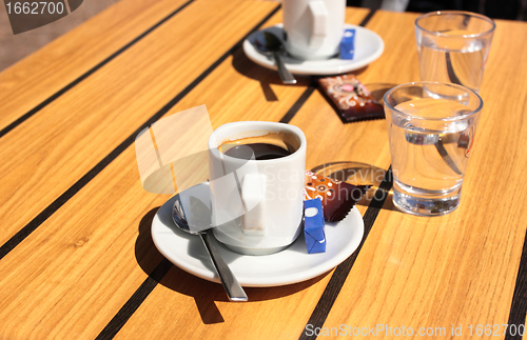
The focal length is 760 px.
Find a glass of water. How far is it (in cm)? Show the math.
Position in the image: (430, 143)
Endpoints: (424, 215), (435, 82)
Size in pixels = √((435 - 424)² + (215 - 82)²) = 133 px
Real size ≈ 8.4 cm
Depth = focal length × real size / size in pixels = 760 × 8.4 / 133 = 48.0 cm
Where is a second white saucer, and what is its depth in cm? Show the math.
Position in the image: (323, 66)
Endpoints: (248, 57), (383, 51)
Size in pixels = √((383 - 248)² + (57 - 51)²) = 135 px
Real size ≈ 11.6 cm
Depth = focal length × real size / size in pixels = 760 × 11.6 / 135 = 65.3 cm
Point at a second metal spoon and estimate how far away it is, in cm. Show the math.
Position in the image: (274, 50)
Endpoints: (260, 31), (292, 83)
Size in pixels = √((292 - 260)² + (83 - 31)²) = 61 px
Real size ≈ 5.4 cm
Depth = focal length × real size / size in pixels = 760 × 5.4 / 61 = 67.3 cm
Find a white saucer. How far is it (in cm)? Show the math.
Position in the image: (264, 263)
Endpoints: (156, 246), (352, 253)
Size in pixels = √((352 - 156)² + (253 - 246)²) = 196 px
Real size ≈ 11.3 cm
Depth = focal length × real size / size in pixels = 760 × 11.3 / 196 = 43.8 cm
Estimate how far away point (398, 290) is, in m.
0.432
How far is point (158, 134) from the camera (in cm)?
56.0
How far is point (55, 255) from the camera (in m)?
0.458
